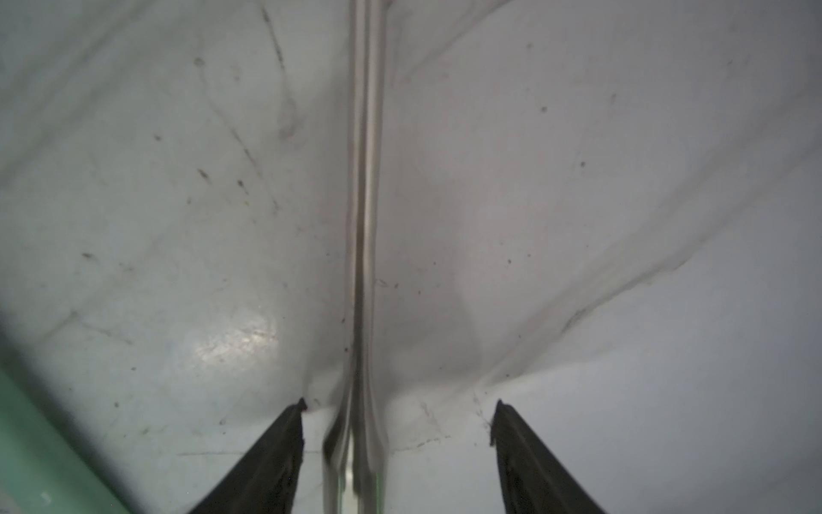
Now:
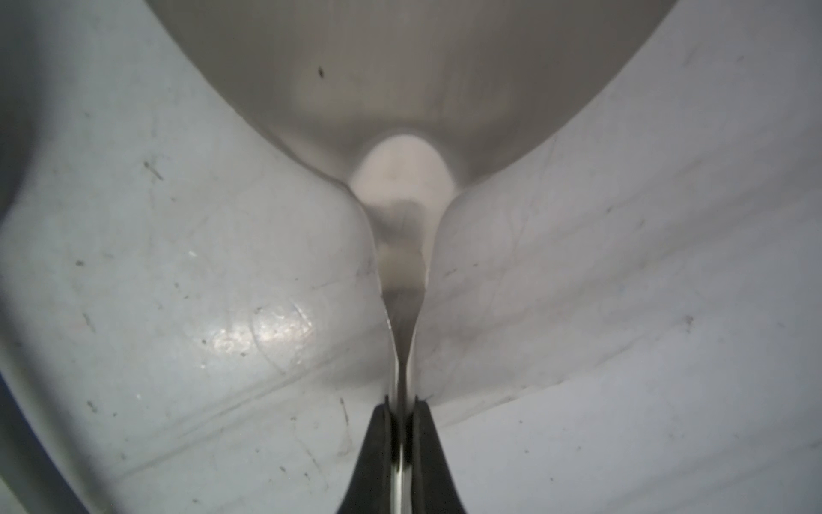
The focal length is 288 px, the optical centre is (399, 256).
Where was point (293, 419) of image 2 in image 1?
[202, 62]
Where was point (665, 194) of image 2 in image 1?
out of view
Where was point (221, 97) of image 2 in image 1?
out of view
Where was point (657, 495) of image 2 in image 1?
[723, 179]
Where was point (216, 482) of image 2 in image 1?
[116, 213]
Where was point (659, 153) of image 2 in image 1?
out of view
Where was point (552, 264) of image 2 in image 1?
out of view
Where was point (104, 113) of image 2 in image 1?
out of view
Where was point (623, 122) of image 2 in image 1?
out of view
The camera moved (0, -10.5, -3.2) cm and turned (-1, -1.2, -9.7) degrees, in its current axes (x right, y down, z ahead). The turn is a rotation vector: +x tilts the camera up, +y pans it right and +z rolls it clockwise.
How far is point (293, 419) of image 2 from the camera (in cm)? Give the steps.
Same point in image 1: (202, 62)
Lens distortion: small, but non-square pixels can throw off triangulation
Estimated depth ≈ 10.1 cm
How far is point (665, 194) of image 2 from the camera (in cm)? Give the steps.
Same point in image 1: out of view, so can't triangulate
Estimated depth ≈ 8.0 cm
